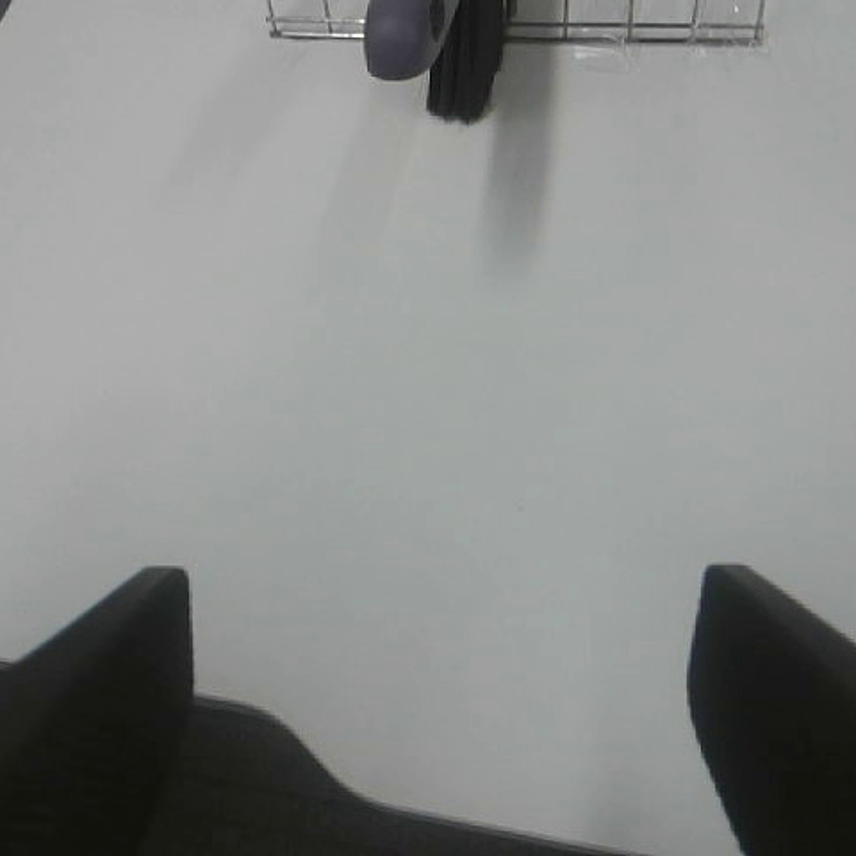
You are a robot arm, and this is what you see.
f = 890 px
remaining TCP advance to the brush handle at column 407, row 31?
Close to 261 mm.
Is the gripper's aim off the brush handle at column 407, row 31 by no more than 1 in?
No
